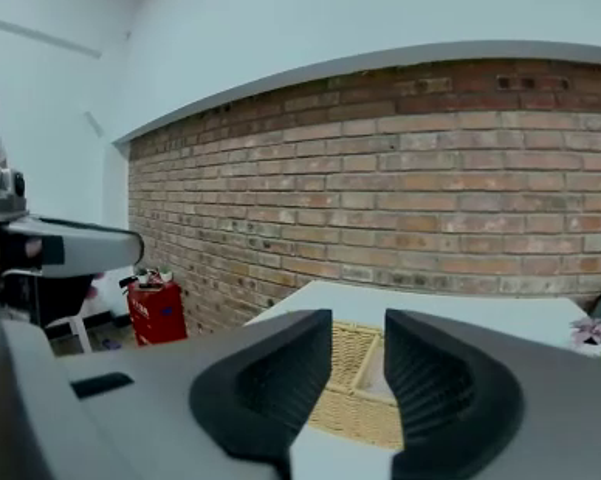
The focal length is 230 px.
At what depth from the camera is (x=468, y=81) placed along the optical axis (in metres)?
0.44

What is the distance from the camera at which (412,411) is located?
3.47 inches

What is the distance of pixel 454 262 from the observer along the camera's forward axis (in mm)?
554

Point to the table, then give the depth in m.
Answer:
(482, 310), 0.473 m

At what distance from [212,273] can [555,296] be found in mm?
1293

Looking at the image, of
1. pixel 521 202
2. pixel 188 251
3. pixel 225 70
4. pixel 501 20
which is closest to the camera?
pixel 501 20

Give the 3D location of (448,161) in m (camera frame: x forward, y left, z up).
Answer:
(0.518, -0.392, 0.203)

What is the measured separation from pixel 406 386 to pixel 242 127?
40.00 inches

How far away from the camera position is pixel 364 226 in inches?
26.92

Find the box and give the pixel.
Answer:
[363,383]

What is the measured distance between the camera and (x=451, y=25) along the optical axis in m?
0.33

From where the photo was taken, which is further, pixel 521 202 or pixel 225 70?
pixel 225 70

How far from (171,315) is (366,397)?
1.35 meters

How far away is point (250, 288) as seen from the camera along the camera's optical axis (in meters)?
0.99

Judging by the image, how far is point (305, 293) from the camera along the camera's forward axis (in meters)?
0.71

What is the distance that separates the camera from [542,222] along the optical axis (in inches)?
15.83

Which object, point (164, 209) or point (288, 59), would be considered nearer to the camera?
point (288, 59)

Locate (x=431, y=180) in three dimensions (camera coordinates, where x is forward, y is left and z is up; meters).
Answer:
(0.553, -0.353, 0.156)

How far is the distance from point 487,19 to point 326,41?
17.10 inches
